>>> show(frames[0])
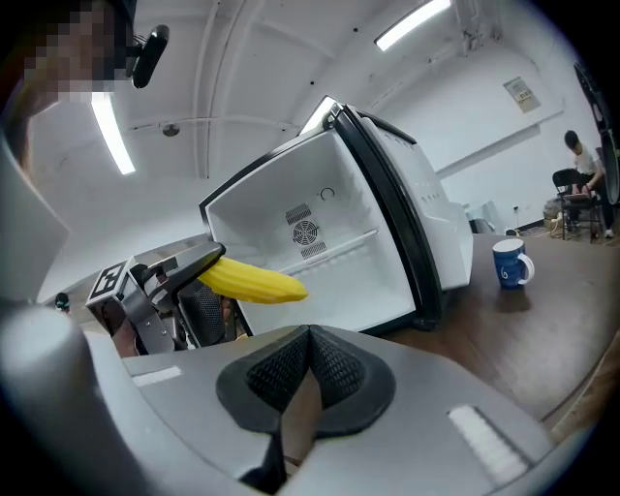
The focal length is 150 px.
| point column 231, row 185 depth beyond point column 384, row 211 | 71 mm |
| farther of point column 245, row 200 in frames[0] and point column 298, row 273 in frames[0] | point column 298, row 273 in frames[0] |
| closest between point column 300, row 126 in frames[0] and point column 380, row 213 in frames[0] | point column 380, row 213 in frames[0] |
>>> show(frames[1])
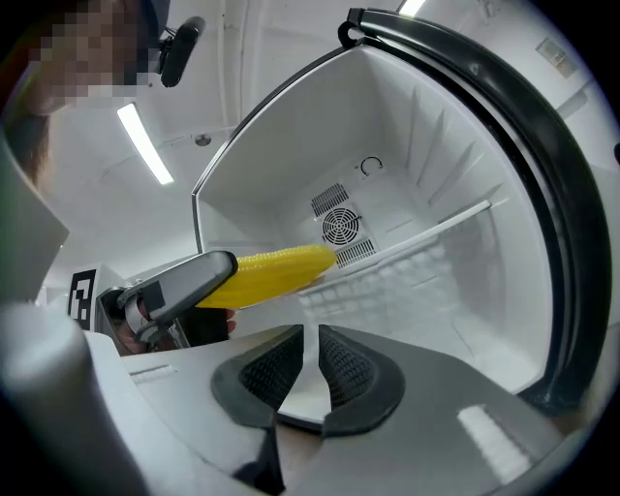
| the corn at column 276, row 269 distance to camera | 137 mm |
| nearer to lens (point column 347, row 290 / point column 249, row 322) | point column 249, row 322 |
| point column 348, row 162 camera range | 300 mm |
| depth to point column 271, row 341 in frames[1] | 76 mm |
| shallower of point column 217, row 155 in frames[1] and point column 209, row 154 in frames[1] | point column 217, row 155 in frames[1] |
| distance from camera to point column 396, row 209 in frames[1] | 258 mm |
